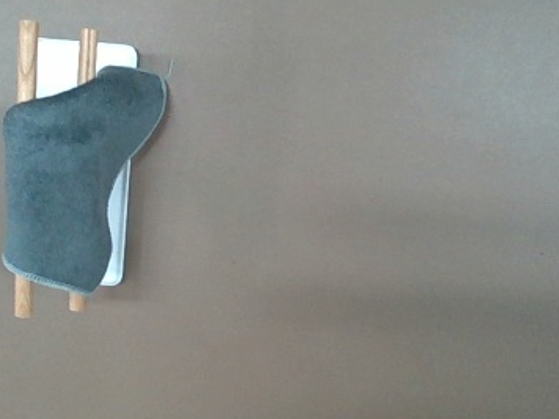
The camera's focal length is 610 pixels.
depth from camera for the surface at (178, 313) I'd estimate 62.0cm.
What's the camera depth reading for the surface at (52, 77)? 57.3cm from the camera.
How far does the camera sit from the surface at (440, 33)? 60.6cm.
Give the depth of the surface at (379, 160) relative to the camera. The surface at (379, 160) sits about 61.7cm away.
So how far is the surface at (426, 226) from the surface at (518, 14)? My estimate is 21.8cm.
how far away is the surface at (426, 226) from the camera in this shot The surface at (426, 226) sits about 63.0cm away.
Find the distance between the surface at (518, 14) and the camera. The camera is 61.0cm from the surface at (518, 14).
camera to the surface at (195, 57) distance pls Maybe 58.8cm.
